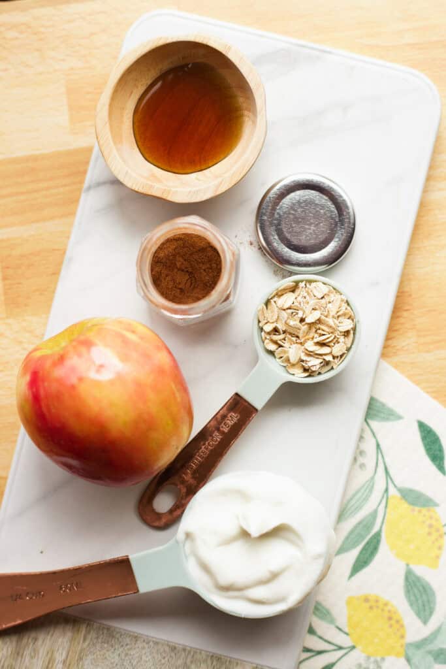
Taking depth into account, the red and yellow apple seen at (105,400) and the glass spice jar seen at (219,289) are seven centimetres apart.
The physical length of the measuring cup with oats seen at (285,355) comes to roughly twelve centimetres.
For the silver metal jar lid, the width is four centimetres.
